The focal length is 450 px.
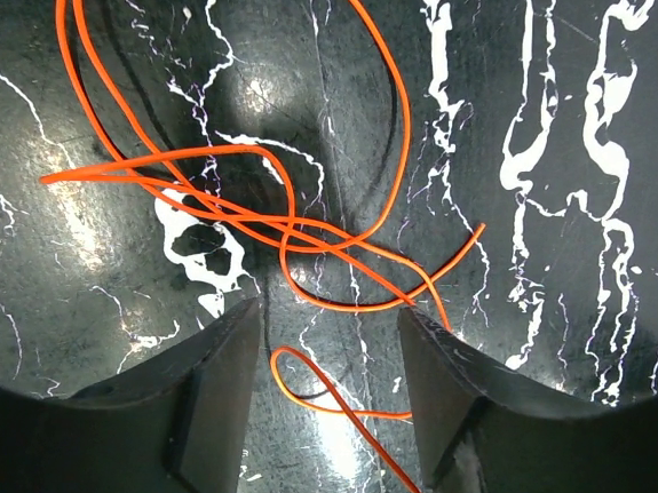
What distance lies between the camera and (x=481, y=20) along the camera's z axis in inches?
6.03

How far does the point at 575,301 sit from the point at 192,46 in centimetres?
19.9

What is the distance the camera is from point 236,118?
0.144 m

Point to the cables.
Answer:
[303, 224]

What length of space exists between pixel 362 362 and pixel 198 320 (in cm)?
7.2

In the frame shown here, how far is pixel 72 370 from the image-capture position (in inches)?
6.30

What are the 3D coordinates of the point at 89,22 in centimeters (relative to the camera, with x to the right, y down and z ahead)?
(-6.6, -6.2, 12.6)

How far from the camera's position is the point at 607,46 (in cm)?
16.9

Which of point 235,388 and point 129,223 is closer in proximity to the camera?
point 235,388

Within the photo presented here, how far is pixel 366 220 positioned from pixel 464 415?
95 mm

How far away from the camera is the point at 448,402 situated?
0.096m

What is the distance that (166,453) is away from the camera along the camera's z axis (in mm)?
63

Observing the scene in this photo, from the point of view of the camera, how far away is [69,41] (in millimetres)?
126

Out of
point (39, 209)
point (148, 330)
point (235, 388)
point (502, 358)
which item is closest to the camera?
point (235, 388)

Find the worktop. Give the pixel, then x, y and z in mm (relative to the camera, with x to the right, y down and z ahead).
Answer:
(565, 117), at (94, -52, 176)

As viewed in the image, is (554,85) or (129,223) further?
(554,85)

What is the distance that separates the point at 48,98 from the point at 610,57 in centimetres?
19.7

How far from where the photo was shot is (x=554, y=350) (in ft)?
0.733

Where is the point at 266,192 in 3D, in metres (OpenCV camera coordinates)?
(-0.022, -0.018, 0.155)
